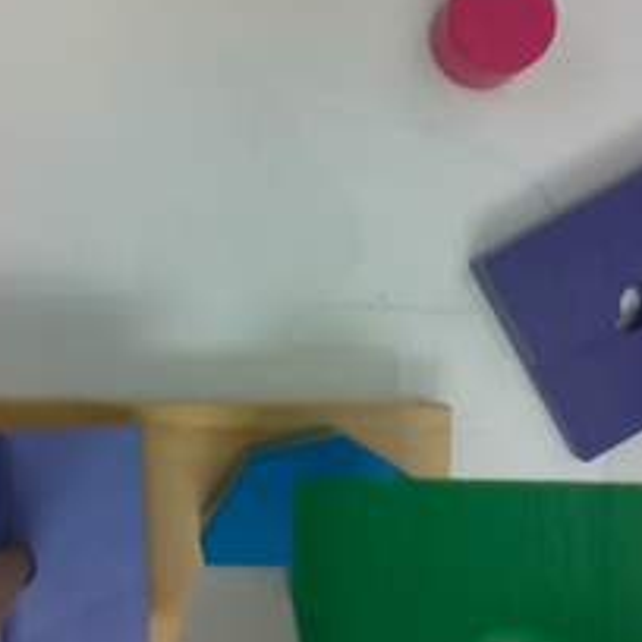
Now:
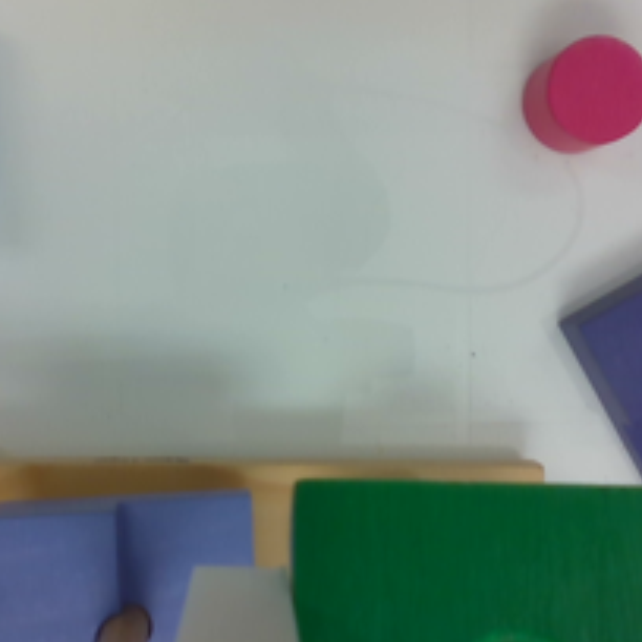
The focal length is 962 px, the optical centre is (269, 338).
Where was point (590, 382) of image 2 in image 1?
[500, 324]
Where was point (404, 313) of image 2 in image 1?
[310, 252]
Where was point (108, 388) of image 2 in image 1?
[2, 328]
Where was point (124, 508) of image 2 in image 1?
[3, 439]
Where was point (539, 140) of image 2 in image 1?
[446, 74]
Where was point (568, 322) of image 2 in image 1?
[476, 262]
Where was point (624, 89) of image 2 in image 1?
[528, 17]
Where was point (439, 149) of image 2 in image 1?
[345, 83]
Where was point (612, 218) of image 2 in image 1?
[522, 156]
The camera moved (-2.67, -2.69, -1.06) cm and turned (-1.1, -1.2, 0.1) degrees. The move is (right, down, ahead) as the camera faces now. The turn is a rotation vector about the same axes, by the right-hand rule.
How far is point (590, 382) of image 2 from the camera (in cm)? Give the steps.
In image 1: (500, 324)
Lens distortion: small
Without the rotation = (500, 324) rotated by (1.1, 1.2, -0.1) degrees = (521, 305)
Parallax in y = 305 − 382 = -77 px
Pixels from centre = 305 − 338 = -33 px
Depth = (focal length × move down − pixels from centre × move ahead) ÷ parallax = (962 × (-2.69) − (-33) × (-1.06)) ÷ (-77) = (-2587.78 − 34.98) ÷ (-77) = -2622.76 ÷ (-77) = 34.1 cm
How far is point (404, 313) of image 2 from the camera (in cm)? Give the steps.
In image 1: (310, 252)
Lens distortion: small
Without the rotation = (310, 252) rotated by (1.1, 1.2, -0.1) degrees = (330, 233)
Parallax in y = 233 − 313 = -80 px
Pixels from centre = 233 − 338 = -105 px
Depth = (focal length × move down − pixels from centre × move ahead) ÷ parallax = (962 × (-2.69) − (-105) × (-1.06)) ÷ (-80) = (-2587.78 − 111.3) ÷ (-80) = -2699.08 ÷ (-80) = 33.7 cm
